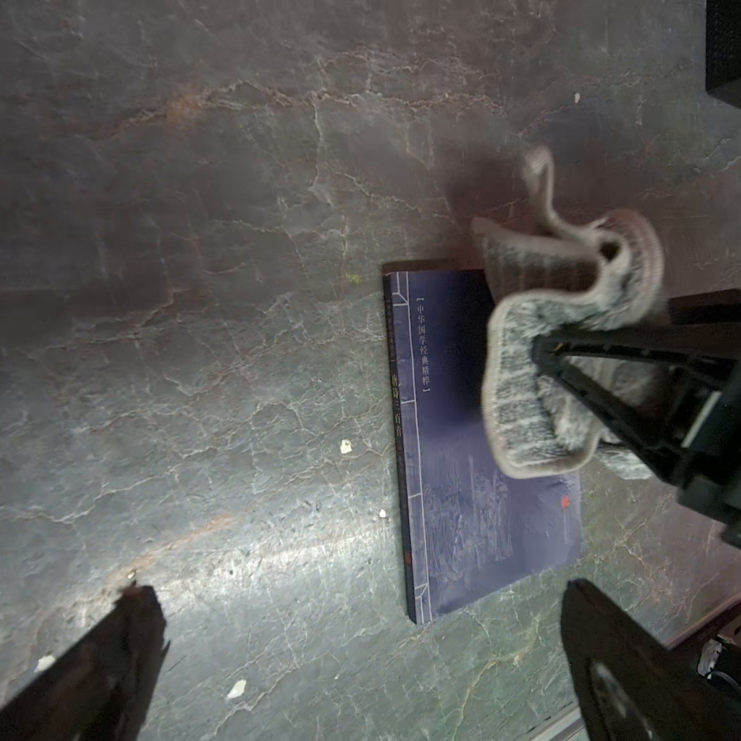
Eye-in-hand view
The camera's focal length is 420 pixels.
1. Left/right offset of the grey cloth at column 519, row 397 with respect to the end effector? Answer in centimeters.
Right 7.9 centimeters
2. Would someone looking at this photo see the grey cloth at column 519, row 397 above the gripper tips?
Yes
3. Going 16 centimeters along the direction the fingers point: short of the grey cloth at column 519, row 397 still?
No
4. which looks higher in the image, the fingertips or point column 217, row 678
The fingertips
